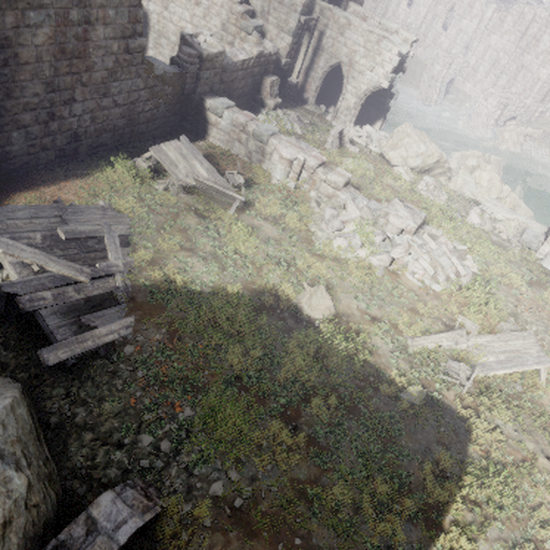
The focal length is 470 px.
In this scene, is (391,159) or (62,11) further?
(391,159)

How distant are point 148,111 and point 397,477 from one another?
46.6 feet

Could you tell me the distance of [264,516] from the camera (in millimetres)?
8594

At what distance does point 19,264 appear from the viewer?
9.91 m

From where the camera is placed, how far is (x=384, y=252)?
15270mm

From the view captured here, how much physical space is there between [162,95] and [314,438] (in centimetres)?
1321

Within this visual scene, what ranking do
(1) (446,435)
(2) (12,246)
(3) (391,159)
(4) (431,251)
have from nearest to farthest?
1. (2) (12,246)
2. (1) (446,435)
3. (4) (431,251)
4. (3) (391,159)

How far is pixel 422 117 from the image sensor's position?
133 ft

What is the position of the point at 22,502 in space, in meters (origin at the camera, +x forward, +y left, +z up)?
(6.83, 3.40, -3.00)

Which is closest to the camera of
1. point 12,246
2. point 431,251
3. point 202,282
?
point 12,246

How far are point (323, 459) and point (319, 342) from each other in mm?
2840

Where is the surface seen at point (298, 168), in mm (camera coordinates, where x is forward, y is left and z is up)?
(17093, -876, 3989)

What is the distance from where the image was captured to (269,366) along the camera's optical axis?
11042 mm

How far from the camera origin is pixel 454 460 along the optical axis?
10144mm

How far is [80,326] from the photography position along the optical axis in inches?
394

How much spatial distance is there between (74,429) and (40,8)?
33.1ft

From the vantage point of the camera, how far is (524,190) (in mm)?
32116

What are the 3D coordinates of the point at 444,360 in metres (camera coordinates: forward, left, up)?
(12.62, -4.41, -2.14)

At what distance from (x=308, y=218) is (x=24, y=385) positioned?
10051mm

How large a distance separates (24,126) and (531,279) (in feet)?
57.0

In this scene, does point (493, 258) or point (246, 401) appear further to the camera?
point (493, 258)

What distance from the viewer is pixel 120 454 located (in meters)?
8.74
